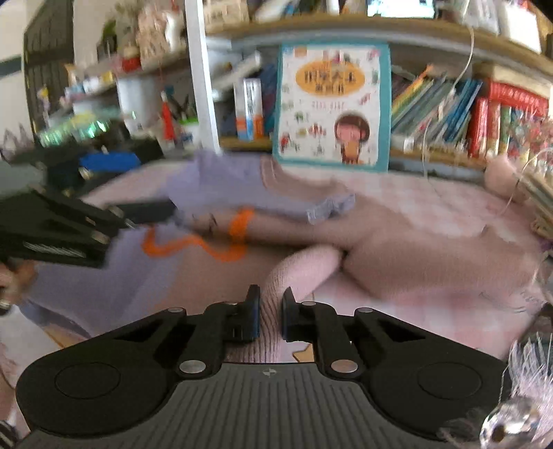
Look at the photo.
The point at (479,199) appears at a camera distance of 34 centimeters.
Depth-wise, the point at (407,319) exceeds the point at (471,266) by 3 centimeters.
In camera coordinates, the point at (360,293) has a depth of 20 centimeters.
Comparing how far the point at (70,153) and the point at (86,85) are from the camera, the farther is the point at (86,85).
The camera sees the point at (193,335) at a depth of 7 centimeters.
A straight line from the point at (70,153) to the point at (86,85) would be 97 centimeters long.
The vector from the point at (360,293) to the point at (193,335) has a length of 17 centimeters.
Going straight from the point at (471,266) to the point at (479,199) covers 31 centimeters.
